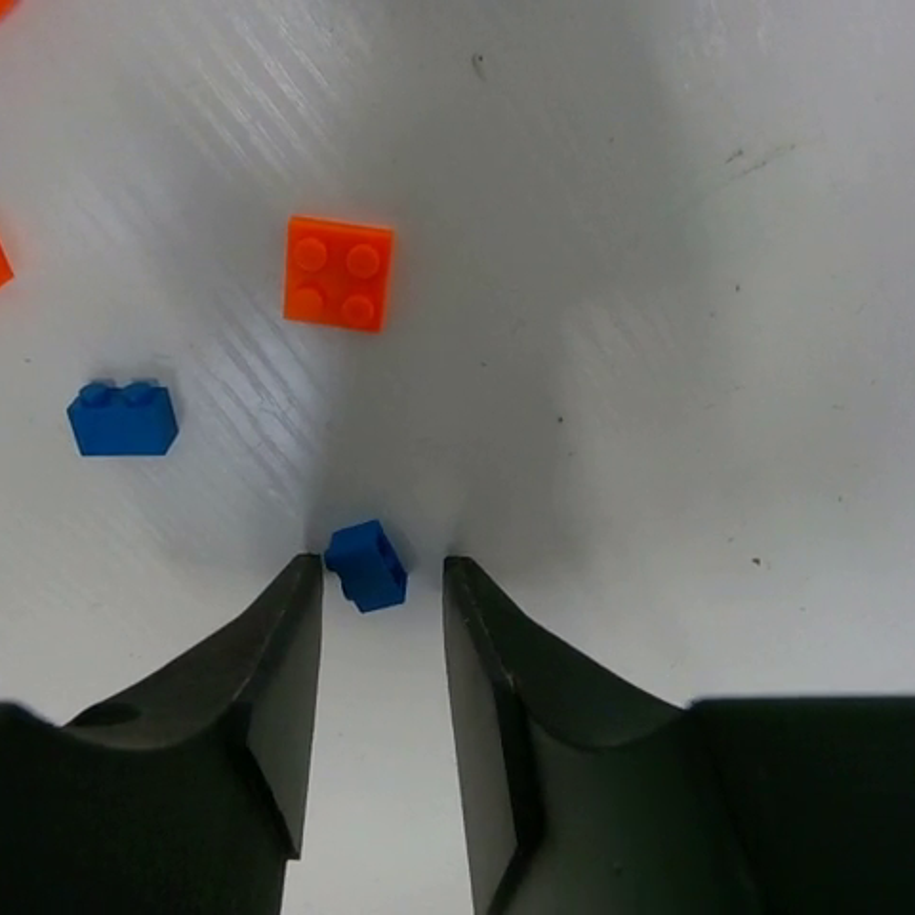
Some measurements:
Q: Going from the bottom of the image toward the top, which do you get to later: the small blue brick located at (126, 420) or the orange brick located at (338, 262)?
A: The orange brick
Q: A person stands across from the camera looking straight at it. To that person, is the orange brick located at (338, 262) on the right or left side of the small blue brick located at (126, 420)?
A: Left
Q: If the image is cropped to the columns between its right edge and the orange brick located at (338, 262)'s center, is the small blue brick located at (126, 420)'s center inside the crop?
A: No
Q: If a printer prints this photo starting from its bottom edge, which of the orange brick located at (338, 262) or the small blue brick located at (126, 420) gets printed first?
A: The small blue brick
